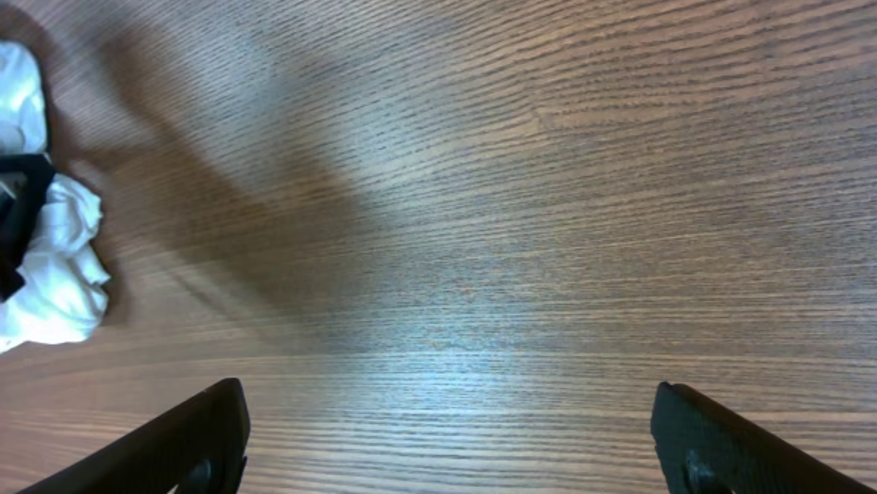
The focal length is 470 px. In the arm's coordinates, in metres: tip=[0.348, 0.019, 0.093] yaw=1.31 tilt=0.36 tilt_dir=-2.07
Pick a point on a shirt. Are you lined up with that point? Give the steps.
Shirt: pixel (52, 262)
Spot straight below the gripper: (552, 235)
Gap right in the image ≈ -0.287 m
Gap up in the image ≈ -0.046 m
Image right, in the arm's axes = (cos(yaw), sin(yaw)) = (cos(1.31), sin(1.31)) = (0.258, 0.966)
Image up, in the arm's axes = (-sin(yaw), cos(yaw)) = (-0.966, 0.258)
Move = gap right · image right + gap up · image up = -0.287 · (0.258, 0.966) + (-0.046) · (-0.966, 0.258) = (-0.030, -0.289) m
Goal = tip + move = (0.348, 0.019) + (-0.030, -0.289) = (0.318, -0.270) m
Distance to move = √((-0.030)² + (-0.289)²) = 0.291 m
Lined up (within 0.02 m)? 0.291 ≥ 0.02, so no
